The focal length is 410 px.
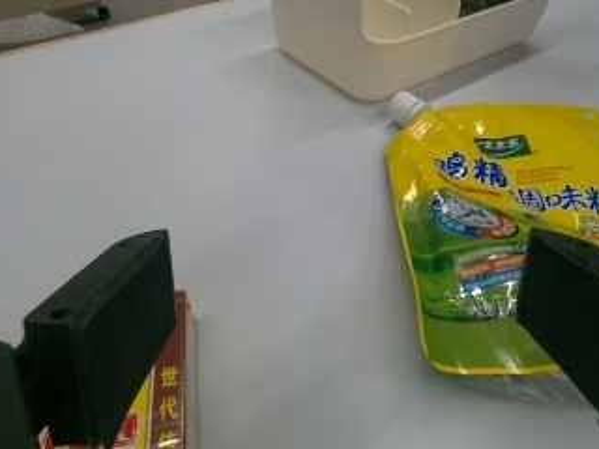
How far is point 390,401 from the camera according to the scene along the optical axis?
156 millimetres

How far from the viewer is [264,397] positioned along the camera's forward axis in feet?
0.516

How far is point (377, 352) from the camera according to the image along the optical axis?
170 mm

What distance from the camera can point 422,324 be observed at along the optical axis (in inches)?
5.89

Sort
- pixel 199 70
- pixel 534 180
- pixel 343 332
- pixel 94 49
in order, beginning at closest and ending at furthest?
pixel 343 332 < pixel 534 180 < pixel 199 70 < pixel 94 49

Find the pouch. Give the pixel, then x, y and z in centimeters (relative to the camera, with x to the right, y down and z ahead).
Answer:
(511, 216), at (10.4, -0.4, 19.7)

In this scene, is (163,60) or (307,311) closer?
(307,311)

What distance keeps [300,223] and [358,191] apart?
0.042 meters

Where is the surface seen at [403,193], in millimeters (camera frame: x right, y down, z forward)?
(55, -16, 214)

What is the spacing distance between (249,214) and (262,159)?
0.155ft

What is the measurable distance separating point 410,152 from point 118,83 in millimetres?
233

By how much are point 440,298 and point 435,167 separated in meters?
0.091

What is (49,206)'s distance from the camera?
0.227m

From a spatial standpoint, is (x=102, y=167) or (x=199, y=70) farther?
(x=199, y=70)

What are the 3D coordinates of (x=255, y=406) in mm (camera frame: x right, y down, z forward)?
(-17, 70, 155)

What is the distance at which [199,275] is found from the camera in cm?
19.6

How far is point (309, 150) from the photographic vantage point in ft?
0.861

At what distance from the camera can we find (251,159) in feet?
0.838
